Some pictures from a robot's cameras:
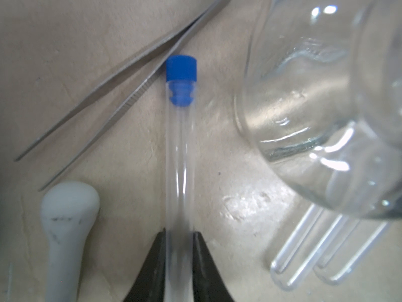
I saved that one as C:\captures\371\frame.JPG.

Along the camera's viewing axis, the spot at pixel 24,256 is 9 centimetres out.
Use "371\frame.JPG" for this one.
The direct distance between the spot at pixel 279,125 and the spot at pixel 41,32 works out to 14 centimetres.
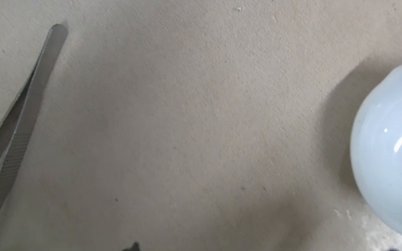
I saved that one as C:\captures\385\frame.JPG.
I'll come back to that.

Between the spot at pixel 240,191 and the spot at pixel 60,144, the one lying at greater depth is the spot at pixel 60,144.
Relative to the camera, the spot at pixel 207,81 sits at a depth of 15 centimetres.
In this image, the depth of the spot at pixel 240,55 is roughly 15 centimetres.
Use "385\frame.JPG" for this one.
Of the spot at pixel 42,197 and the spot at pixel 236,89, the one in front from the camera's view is the spot at pixel 236,89.
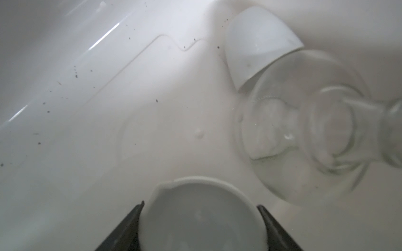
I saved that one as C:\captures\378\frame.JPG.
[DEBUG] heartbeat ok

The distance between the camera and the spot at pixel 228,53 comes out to 11 centimetres.
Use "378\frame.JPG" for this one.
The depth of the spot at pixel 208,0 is 12 centimetres.
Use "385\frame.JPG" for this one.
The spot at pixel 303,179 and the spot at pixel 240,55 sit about 7 centimetres from each other.
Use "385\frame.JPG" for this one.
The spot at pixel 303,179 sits 14 centimetres from the camera.
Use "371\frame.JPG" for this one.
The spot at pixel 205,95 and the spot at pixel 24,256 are 14 centimetres apart.
